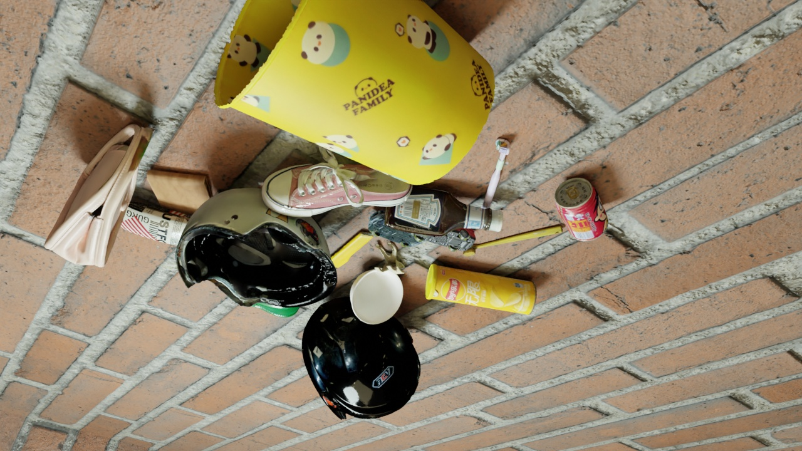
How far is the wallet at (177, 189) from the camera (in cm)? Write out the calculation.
Edges: (149, 184), (215, 191)
True size across the line of sight: about 12.0 cm
Size in the image = sqrt((215 - 149)^2 + (191 - 184)^2) = 66 px
Focal length: about 570 px
Depth = focal length * true size / size in the image = 570 * 12.0 / 66 = 103.6 cm
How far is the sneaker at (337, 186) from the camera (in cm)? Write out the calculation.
Edges: (263, 202), (410, 184)
True size across the line of sight: about 23.1 cm
Size in the image = sqrt((410 - 263)^2 + (202 - 184)^2) = 148 px
Depth = focal length * true size / size in the image = 570 * 23.1 / 148 = 89.0 cm
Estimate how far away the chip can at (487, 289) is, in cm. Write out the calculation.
Edges: (426, 280), (536, 298)
True size across the line of sight: about 22.4 cm
Size in the image = sqrt((536 - 426)^2 + (298 - 280)^2) = 111 px
Depth = focal length * true size / size in the image = 570 * 22.4 / 111 = 115.0 cm
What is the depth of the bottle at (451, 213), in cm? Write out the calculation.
Edges: (384, 209), (501, 228)
True size across the line of sight: about 19.9 cm
Size in the image = sqrt((501 - 384)^2 + (228 - 209)^2) = 119 px
Depth = focal length * true size / size in the image = 570 * 19.9 / 119 = 95.3 cm
